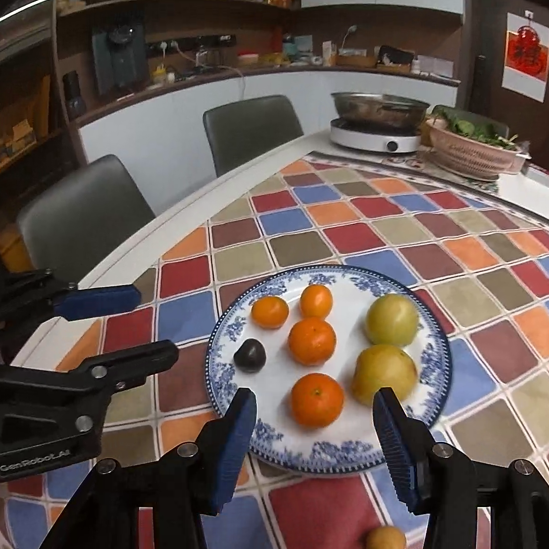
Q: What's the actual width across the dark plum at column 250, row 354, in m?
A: about 0.026m
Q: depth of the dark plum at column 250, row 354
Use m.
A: about 0.235m
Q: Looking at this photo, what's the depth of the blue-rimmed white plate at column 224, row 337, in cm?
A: about 26.1cm
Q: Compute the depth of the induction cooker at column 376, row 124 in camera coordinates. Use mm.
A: about 583mm
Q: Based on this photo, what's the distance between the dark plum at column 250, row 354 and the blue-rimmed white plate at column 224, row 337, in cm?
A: about 4.2cm
